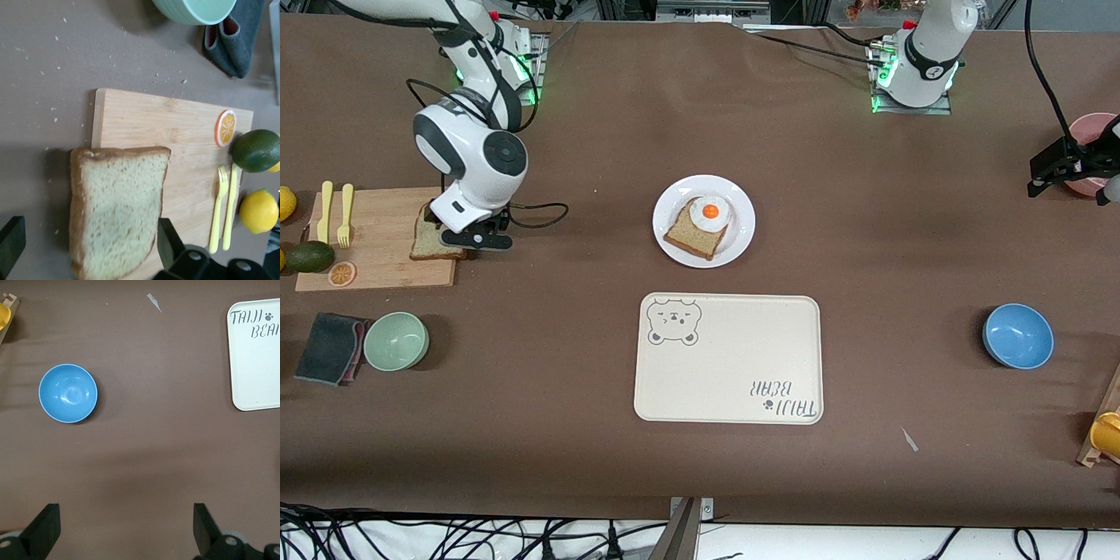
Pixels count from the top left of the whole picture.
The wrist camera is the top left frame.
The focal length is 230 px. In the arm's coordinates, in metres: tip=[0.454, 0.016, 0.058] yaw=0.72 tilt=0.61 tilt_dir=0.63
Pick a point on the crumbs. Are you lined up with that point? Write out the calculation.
Crumbs: pixel (55, 120)
Where the gripper would land, going straight down: (56, 193)
Gap right in the image: about 0.001 m
Gap up in the image: about 0.071 m
Image right, in the arm's axes = (cos(yaw), sin(yaw)) = (cos(0.72), sin(0.72)) = (0.752, 0.659)
Image up, in the arm's axes = (-sin(yaw), cos(yaw)) = (-0.659, 0.752)
Move = gap right * image right + gap up * image up = 0.001 * (0.752, 0.659) + 0.071 * (-0.659, 0.752) = (-0.046, 0.054) m
Goal = tip + move = (0.454, 0.016) + (-0.046, 0.054) = (0.408, 0.070) m
Length of the move = sqrt((-0.046)^2 + 0.054^2) = 0.071 m
Lined up (within 0.02 m)? 0.071 >= 0.02, so no
